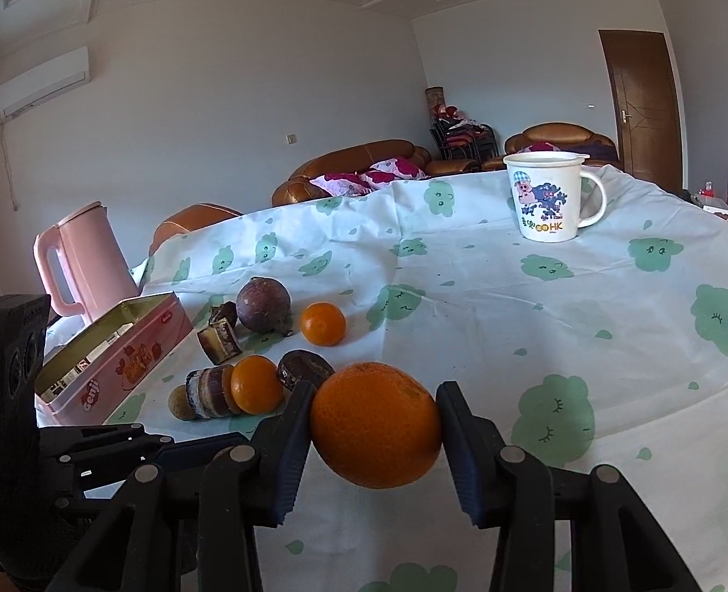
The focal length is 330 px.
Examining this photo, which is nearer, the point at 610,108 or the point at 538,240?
the point at 538,240

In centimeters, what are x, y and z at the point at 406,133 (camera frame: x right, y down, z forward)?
(53.5, -210.8, 394.6)

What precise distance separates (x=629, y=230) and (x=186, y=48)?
320.9 cm

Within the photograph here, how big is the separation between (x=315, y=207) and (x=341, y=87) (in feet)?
11.26

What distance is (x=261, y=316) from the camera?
0.28 metres

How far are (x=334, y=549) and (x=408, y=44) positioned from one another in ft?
17.27

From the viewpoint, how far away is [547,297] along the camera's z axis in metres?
0.24

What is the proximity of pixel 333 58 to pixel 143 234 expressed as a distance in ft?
8.81

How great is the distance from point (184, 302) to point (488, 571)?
465 mm

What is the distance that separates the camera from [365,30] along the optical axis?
126.34 inches

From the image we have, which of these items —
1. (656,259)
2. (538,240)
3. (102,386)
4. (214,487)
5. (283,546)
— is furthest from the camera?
(538,240)

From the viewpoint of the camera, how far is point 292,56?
268.1 centimetres

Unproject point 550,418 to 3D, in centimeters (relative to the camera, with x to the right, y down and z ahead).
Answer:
(9.6, 6.3, 14.4)

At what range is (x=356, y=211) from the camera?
1.607 feet

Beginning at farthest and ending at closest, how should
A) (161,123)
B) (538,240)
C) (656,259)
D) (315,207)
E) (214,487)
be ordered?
(161,123) > (315,207) > (538,240) > (656,259) > (214,487)

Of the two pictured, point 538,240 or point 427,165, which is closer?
point 538,240

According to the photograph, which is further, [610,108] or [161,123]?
[610,108]

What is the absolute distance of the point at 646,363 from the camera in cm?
14.7

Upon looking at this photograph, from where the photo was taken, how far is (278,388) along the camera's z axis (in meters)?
0.20

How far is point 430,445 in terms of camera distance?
3.86 inches

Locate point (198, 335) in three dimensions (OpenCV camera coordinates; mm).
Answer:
(-141, 32, 258)

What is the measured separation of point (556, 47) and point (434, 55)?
1789 mm

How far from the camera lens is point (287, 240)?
52.3cm
